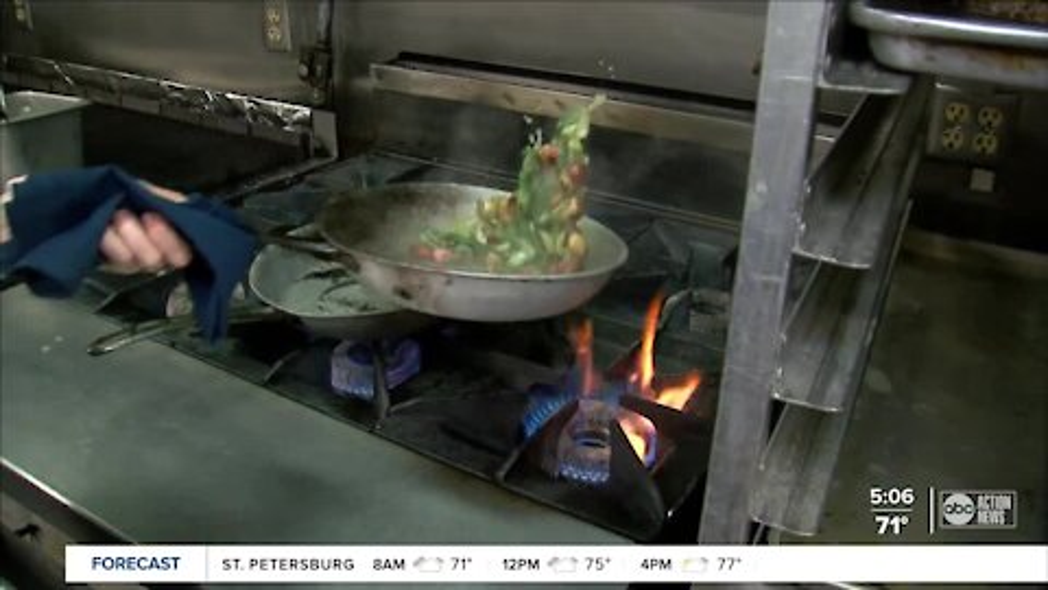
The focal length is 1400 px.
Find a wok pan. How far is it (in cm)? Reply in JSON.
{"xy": [298, 302], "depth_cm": 186.1}
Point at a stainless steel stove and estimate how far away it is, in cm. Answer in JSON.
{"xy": [501, 366], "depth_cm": 173.4}
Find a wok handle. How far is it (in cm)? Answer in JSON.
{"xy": [169, 328], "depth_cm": 178.0}
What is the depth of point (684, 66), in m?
2.161
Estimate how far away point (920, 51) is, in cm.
127.0
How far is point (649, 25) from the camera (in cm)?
216.6
